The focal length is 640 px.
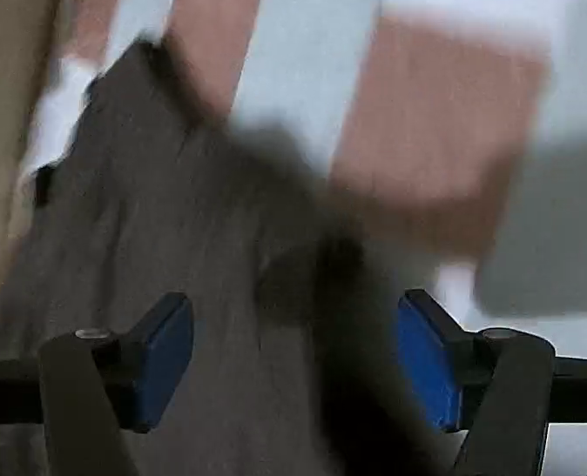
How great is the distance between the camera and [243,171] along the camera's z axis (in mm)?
226

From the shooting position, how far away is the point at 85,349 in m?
0.093

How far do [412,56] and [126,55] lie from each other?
0.164m

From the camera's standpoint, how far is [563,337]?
0.152m

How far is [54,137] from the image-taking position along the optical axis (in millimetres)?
414

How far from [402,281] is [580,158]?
0.066 m

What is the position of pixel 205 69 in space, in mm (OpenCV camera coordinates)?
(-38, -72, 270)

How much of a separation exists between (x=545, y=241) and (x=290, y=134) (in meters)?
0.104

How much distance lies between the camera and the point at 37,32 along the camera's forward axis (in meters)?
0.432

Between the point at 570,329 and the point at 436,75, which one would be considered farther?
the point at 436,75

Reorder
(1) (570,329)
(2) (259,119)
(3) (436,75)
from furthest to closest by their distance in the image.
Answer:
(2) (259,119) → (3) (436,75) → (1) (570,329)

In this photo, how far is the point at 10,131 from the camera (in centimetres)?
45.1

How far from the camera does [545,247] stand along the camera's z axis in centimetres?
15.6

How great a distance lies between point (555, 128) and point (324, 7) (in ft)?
0.328

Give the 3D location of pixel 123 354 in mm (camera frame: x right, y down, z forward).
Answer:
(-28, 20, 103)

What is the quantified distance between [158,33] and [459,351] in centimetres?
25.4

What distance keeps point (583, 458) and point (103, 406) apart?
0.369 ft

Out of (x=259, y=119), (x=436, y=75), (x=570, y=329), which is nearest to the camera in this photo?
(x=570, y=329)

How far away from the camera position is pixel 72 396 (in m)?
0.078

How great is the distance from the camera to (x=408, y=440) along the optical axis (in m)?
0.169

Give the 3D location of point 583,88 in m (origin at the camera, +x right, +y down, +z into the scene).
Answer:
(0.072, -0.035, 0.146)
